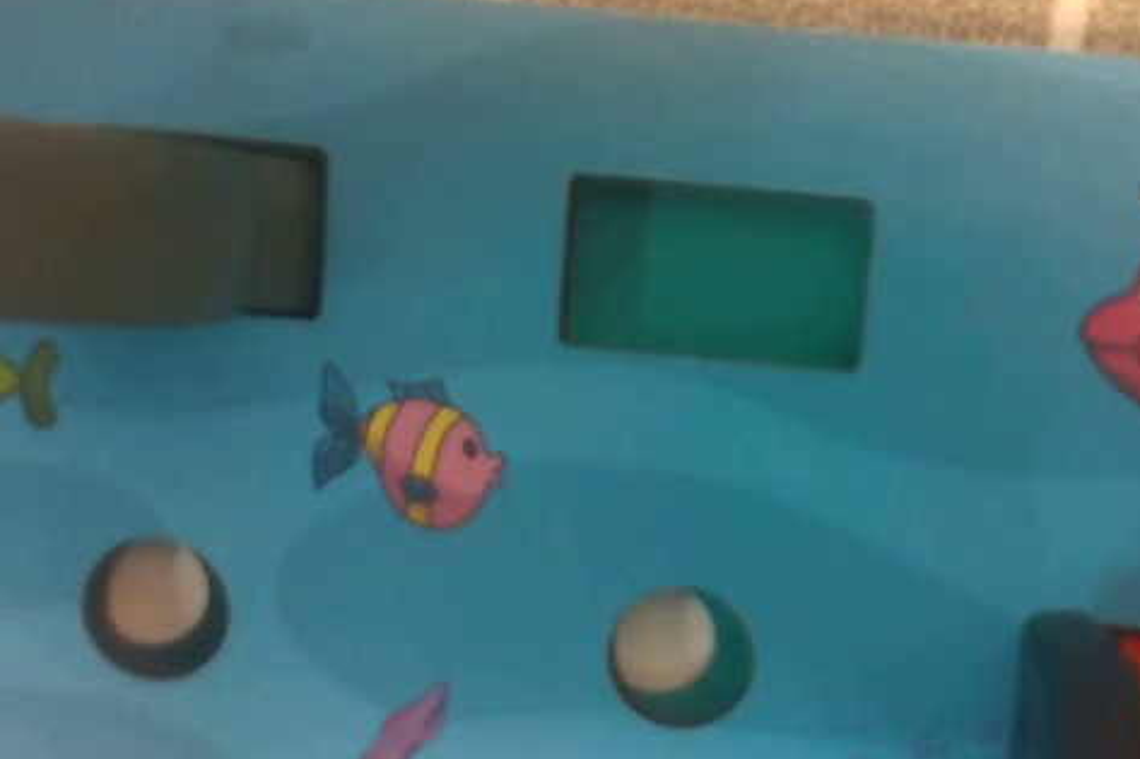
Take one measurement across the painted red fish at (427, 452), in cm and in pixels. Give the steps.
Actual size ≈ 1.6 cm
Edge pixels: (322, 436), (503, 465)
Size in pixels = √((503 - 322)² + (465 - 436)²) = 183 px
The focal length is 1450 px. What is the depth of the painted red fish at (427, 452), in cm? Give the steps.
Distance from the camera = focal length × actual size / size in pixels = 1450 × 1.6 / 183 = 12.7 cm
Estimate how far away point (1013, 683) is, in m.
0.125
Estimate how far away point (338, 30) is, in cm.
12.0
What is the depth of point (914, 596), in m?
0.124
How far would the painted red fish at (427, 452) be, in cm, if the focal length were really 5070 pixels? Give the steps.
Distance from the camera = focal length × actual size / size in pixels = 5070 × 1.6 / 183 = 44.3 cm
